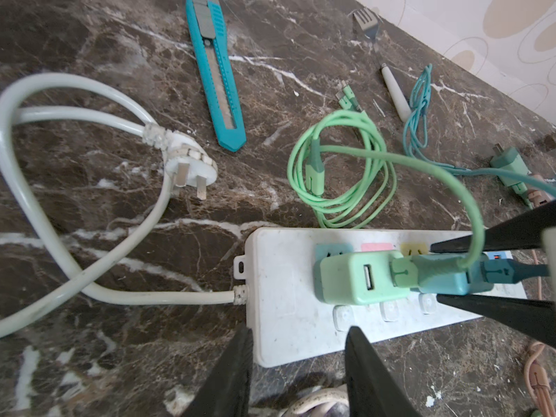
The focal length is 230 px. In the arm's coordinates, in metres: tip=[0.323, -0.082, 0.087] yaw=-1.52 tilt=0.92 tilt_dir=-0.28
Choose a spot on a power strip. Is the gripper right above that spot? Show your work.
Power strip: at (299, 327)
Going straight down, the gripper lands at: (261, 334)
Offset right in the image: about 0.024 m
Offset up in the image: about 0.002 m
Image right, in the arm's axes = (cos(yaw), sin(yaw)) = (cos(-1.52), sin(-1.52)) = (0.051, -0.999)
Image up, in the arm's axes = (-sin(yaw), cos(yaw)) = (0.999, 0.051)
Move = offset right * image right + offset up * image up = 0.024 * (0.051, -0.999) + 0.002 * (0.999, 0.051) = (0.003, -0.024) m
Target = tip + move = (0.323, -0.082) + (0.003, -0.024) = (0.326, -0.106) m
Distance to move = sqrt(0.003^2 + (-0.024)^2) = 0.024 m
Lined up (within 0.02 m)? 0.024 >= 0.02, so no
